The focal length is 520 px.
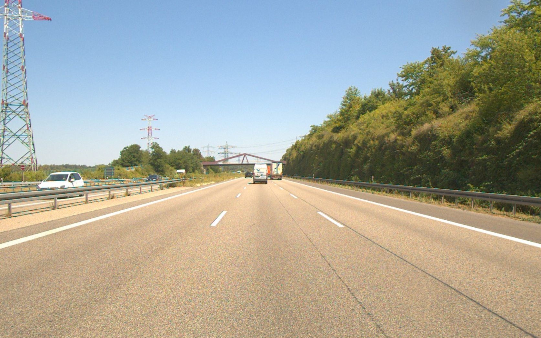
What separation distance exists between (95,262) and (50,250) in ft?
6.00

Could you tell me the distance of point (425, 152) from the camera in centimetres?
4025

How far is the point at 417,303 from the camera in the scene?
6.28 m

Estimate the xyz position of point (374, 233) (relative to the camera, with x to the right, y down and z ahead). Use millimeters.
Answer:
(2697, 1606, 13577)

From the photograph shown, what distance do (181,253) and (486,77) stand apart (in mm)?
33524

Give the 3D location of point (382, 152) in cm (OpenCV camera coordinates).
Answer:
(1164, -168, 5422)

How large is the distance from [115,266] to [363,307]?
4.39 metres

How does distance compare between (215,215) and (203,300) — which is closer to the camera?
(203,300)

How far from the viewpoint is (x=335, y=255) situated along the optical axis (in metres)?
9.77

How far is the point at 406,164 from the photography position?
145 feet

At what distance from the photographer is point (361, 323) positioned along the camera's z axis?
5368 mm

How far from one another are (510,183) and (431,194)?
605 centimetres

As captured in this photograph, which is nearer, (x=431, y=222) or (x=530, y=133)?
(x=431, y=222)

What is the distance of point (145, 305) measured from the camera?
6.03m

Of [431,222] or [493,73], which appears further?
[493,73]

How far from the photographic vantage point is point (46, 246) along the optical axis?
34.5ft

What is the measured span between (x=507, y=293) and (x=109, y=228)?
1038 centimetres

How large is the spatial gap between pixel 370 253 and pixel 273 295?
13.1ft

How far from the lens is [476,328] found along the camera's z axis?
5.28 meters

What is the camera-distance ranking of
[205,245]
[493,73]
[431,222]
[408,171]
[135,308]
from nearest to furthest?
[135,308]
[205,245]
[431,222]
[493,73]
[408,171]

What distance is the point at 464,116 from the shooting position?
3695 centimetres

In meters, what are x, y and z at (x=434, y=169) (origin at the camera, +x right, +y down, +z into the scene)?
(11.95, 0.04, 37.96)

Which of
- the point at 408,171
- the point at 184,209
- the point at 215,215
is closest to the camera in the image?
the point at 215,215
